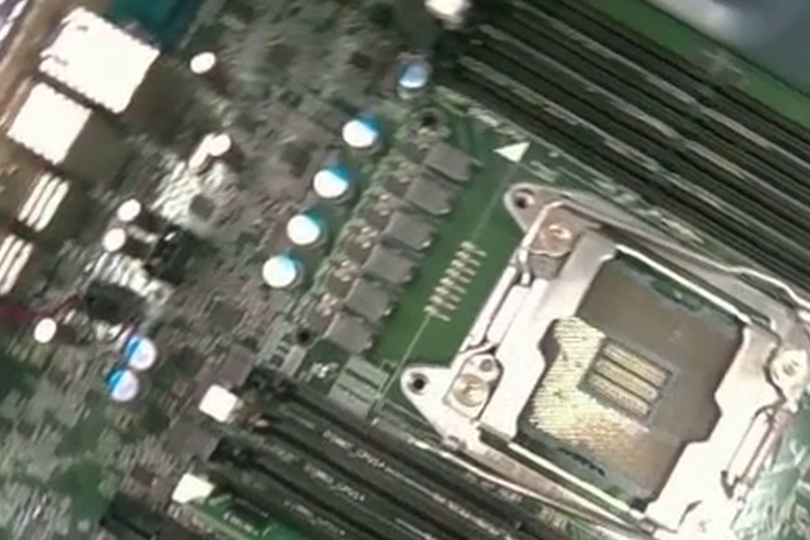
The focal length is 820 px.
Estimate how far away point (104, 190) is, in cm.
21.6
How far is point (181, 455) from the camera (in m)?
0.21
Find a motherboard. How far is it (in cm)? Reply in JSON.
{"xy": [474, 308], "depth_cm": 21.6}
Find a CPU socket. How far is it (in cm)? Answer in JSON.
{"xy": [632, 372], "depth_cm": 21.5}
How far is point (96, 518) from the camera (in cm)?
21.5
